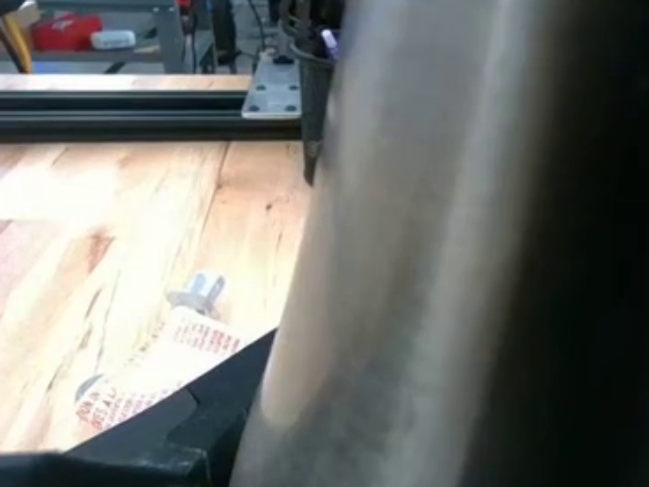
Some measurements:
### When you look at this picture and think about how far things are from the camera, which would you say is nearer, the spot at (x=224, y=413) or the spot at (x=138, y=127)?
the spot at (x=224, y=413)

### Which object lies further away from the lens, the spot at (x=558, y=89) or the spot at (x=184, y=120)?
the spot at (x=184, y=120)

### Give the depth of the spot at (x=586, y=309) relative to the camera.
0.047 m

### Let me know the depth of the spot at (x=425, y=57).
0.050 m

